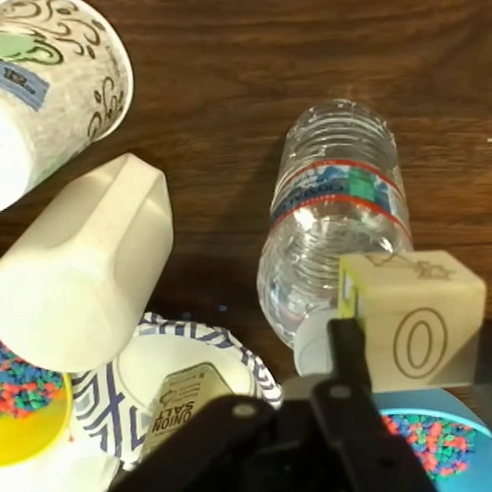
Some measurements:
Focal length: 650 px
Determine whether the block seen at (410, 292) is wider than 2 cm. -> yes
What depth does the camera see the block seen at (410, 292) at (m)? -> 0.156 m
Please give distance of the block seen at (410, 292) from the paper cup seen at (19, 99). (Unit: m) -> 0.204 m
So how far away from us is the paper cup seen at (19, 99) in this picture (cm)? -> 27.6 cm
